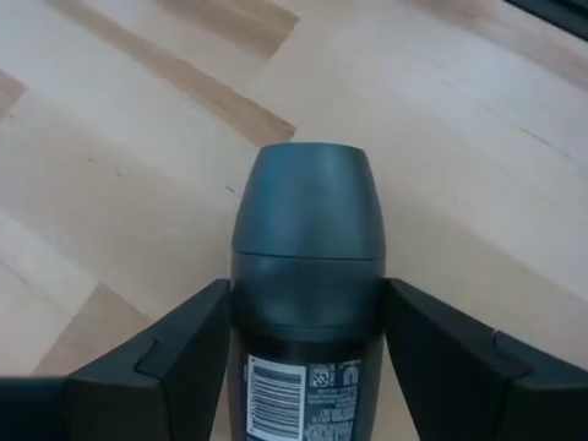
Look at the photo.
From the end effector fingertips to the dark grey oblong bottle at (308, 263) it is 1.8cm.
